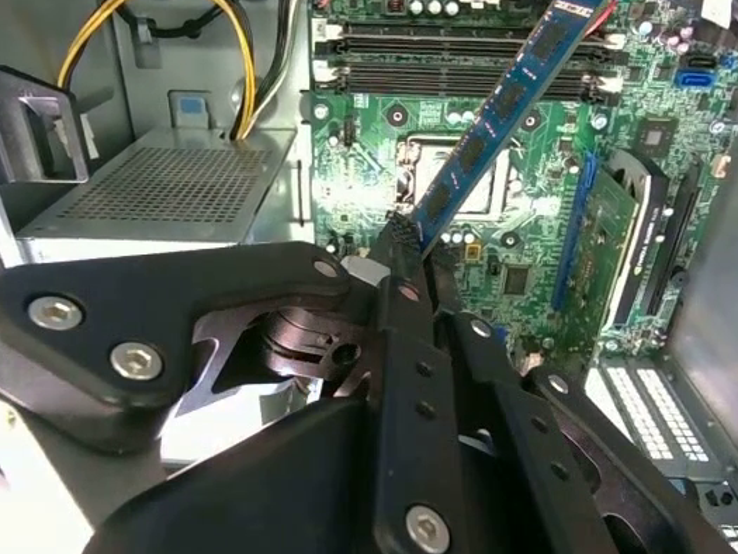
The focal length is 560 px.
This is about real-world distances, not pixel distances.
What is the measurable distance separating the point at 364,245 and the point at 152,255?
0.885 feet

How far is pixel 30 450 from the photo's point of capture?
0.067 meters

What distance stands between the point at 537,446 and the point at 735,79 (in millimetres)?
302

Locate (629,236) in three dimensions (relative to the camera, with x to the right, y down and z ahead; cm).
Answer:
(12.8, -2.0, 27.4)

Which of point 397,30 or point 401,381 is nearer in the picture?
point 401,381

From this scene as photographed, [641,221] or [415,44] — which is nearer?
[641,221]

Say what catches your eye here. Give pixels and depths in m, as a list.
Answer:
- circuit board (385, 160): 0.330 m

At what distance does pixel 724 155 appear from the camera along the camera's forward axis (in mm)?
318

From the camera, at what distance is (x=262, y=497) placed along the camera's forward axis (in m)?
0.065

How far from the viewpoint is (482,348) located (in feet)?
0.384

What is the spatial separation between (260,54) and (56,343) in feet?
0.891

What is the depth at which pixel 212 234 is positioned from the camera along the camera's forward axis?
8.22 inches

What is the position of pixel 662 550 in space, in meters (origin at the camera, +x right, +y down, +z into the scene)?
(0.046, 0.043, 0.085)

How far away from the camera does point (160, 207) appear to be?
229mm

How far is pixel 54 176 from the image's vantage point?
0.192 m

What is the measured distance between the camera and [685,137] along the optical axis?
31.6 cm

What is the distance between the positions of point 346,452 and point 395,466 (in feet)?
0.035

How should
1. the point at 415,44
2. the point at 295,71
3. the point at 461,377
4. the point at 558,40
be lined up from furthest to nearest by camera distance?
the point at 295,71 → the point at 415,44 → the point at 558,40 → the point at 461,377
